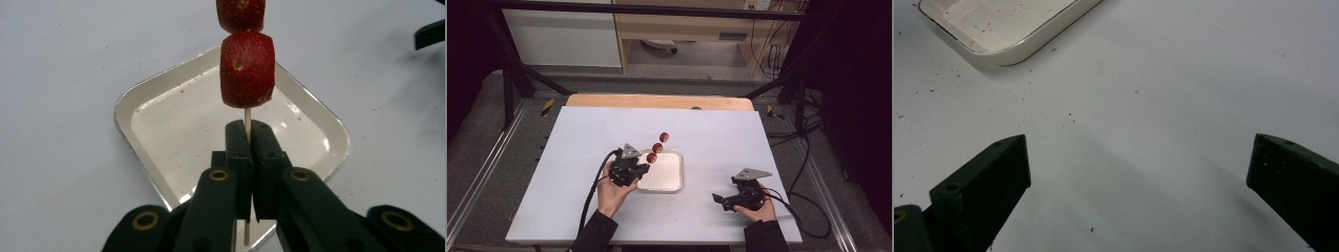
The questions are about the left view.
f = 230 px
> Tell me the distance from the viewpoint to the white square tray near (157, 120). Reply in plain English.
That's 192 mm.
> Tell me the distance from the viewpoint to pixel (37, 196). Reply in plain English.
That's 156 mm.
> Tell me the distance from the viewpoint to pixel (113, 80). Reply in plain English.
That's 211 mm.
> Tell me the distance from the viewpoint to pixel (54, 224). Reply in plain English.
That's 149 mm.
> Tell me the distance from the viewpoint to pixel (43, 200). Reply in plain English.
That's 155 mm.
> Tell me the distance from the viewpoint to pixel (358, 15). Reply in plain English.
That's 306 mm.
